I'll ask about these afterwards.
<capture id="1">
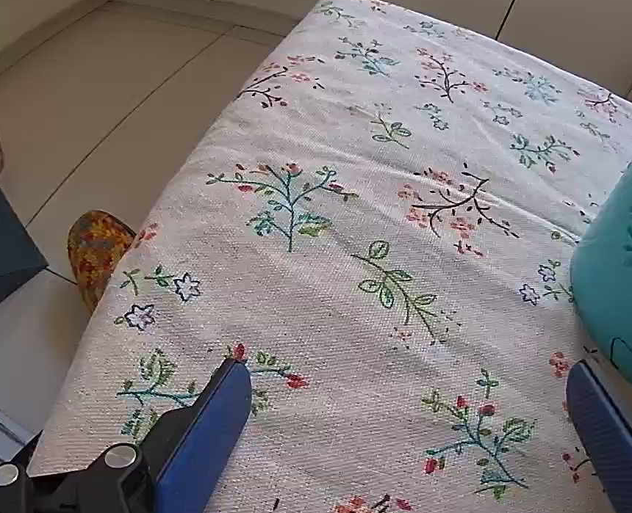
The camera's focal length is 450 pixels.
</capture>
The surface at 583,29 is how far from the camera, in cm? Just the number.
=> 80.5
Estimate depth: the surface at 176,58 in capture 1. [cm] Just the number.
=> 99.3
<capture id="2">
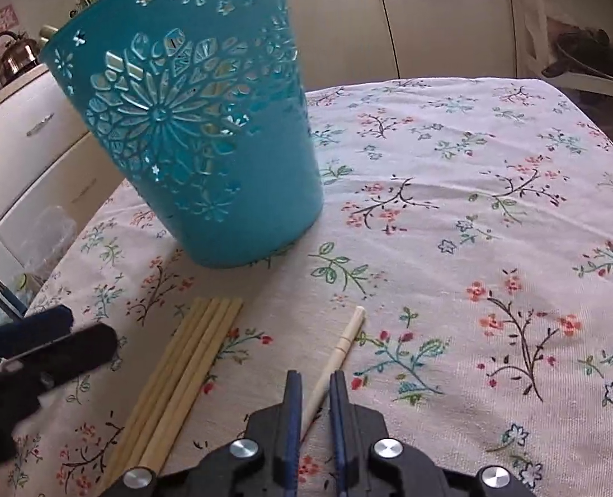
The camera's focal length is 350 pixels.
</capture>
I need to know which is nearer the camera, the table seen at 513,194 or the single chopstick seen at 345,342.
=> single chopstick
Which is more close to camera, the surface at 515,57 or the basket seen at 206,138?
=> basket seen at 206,138
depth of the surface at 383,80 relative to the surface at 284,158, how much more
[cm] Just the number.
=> 80.8
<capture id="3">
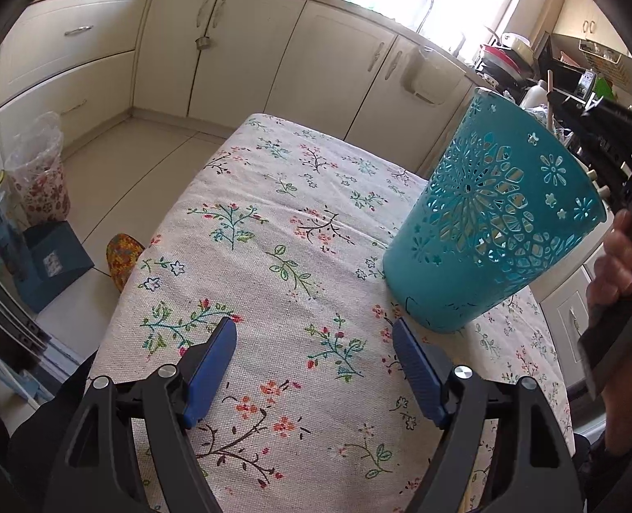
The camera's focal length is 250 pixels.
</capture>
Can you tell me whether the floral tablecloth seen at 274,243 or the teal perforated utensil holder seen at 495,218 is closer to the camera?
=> teal perforated utensil holder
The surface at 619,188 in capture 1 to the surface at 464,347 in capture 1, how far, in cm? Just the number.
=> 9.2
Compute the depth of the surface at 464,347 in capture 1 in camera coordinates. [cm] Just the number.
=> 14.6
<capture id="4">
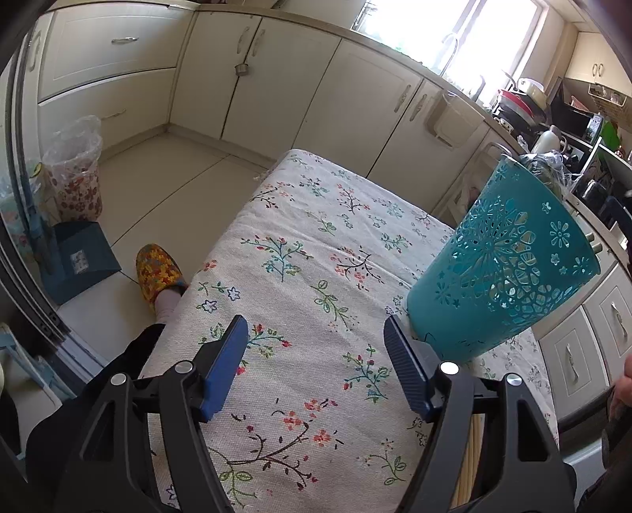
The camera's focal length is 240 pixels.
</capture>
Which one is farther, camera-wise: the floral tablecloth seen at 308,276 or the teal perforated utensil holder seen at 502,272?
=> floral tablecloth
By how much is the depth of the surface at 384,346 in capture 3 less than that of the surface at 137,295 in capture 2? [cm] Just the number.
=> 5.0
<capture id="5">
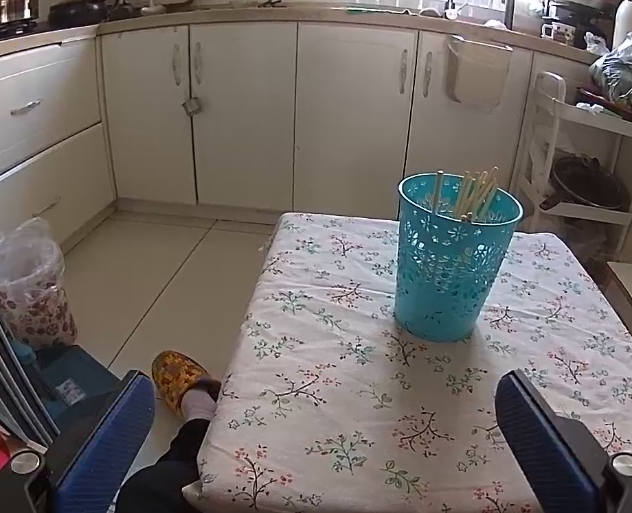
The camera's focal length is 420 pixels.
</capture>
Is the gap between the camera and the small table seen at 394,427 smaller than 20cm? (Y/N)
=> N.
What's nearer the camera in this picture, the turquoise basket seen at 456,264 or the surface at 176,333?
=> turquoise basket seen at 456,264
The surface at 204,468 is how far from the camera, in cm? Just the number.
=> 30.5
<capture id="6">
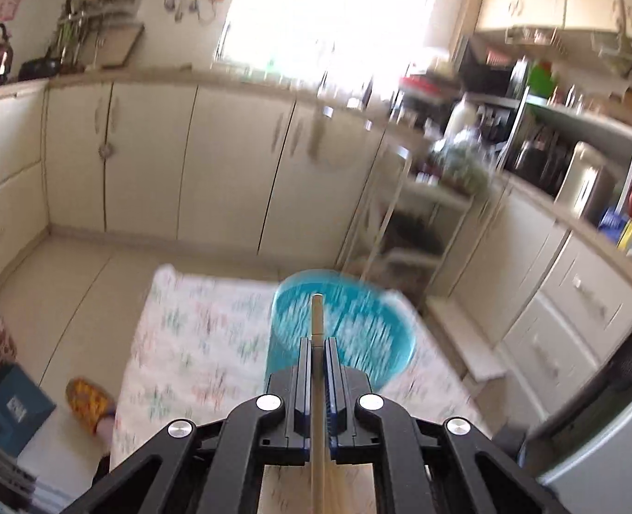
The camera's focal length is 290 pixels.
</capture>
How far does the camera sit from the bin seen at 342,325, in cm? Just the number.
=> 30.2
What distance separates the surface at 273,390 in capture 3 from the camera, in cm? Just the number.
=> 11.0
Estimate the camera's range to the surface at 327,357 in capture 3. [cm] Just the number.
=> 13.5
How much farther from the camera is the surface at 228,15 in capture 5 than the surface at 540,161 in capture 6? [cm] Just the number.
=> 30.8
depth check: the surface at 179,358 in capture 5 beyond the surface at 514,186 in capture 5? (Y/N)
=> N.
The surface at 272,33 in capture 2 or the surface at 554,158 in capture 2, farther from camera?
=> surface at 554,158 in capture 2
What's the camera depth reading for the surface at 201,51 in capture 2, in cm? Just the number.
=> 11.4
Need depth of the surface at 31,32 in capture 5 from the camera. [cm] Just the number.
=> 97.9
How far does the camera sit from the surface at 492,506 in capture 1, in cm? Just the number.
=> 11.2
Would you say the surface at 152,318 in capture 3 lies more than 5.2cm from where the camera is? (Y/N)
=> Y.
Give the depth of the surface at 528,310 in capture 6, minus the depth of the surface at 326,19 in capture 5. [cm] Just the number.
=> -43.2
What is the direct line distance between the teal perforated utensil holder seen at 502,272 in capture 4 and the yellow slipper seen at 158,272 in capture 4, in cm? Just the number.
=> 58.5
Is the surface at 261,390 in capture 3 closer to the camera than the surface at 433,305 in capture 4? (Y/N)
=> Y.
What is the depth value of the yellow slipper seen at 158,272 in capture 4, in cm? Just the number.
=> 46.6
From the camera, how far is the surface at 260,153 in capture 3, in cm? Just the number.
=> 24.4
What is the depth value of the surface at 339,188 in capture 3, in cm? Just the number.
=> 25.7
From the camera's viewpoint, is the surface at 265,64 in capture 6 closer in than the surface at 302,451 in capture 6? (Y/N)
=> N.
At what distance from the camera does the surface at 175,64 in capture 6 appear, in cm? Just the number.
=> 113.1
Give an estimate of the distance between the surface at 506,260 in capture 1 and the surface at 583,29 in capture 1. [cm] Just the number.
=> 97.0
